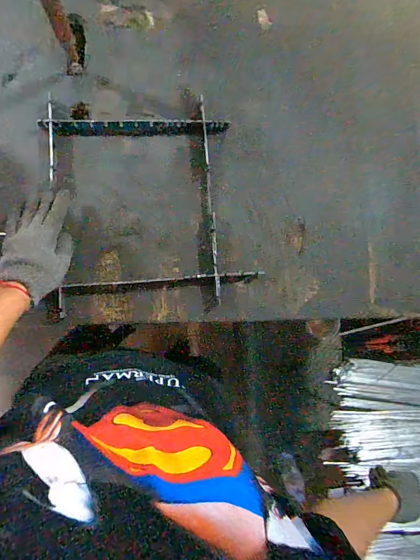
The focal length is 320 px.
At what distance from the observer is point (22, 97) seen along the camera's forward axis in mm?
554

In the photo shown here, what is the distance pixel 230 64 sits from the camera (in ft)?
1.936

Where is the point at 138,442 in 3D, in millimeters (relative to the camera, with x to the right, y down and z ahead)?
(-64, 146, 292)

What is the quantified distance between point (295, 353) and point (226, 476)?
60.9 cm

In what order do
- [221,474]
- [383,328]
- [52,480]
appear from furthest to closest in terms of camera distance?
[383,328], [221,474], [52,480]

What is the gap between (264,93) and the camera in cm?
56.2

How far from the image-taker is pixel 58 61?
0.562m

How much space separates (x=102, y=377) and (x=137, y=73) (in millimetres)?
540

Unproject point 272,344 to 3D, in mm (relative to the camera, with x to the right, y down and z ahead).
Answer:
(172, 178, 900)

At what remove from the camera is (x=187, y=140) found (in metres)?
0.578

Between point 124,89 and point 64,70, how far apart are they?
103mm

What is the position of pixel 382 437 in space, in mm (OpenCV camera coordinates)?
(398, 365, 748)

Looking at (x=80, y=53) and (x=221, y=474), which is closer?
(x=221, y=474)

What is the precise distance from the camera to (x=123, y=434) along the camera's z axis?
0.960 feet

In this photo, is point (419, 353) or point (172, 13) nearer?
point (172, 13)

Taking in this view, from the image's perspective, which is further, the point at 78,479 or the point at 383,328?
the point at 383,328

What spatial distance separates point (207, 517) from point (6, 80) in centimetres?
70.5

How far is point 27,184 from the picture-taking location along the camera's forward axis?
0.533 meters

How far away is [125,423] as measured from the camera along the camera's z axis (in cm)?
30.2

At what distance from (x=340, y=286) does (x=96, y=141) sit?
0.579 metres

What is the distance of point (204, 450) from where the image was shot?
28.7 cm

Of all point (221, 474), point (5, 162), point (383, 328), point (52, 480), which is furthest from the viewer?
point (383, 328)

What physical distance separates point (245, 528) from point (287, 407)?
0.740m
